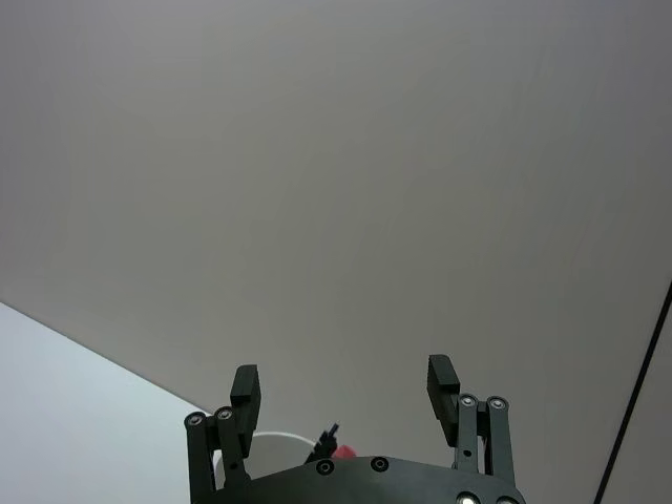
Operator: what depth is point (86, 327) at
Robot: Depth: 59.9 cm.
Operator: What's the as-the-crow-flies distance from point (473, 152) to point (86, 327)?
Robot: Estimated: 57.7 cm.
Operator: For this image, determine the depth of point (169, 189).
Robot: Its depth is about 48.6 cm.
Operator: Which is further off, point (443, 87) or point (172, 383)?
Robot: Point (172, 383), by depth.
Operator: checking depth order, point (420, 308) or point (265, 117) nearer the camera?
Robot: Should be point (420, 308).
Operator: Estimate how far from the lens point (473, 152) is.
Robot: Roughly 31.5 cm from the viewpoint.
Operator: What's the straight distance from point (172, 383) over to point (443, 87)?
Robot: It's about 46.6 cm.
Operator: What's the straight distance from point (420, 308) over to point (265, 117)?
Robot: Best guess: 23.6 cm.
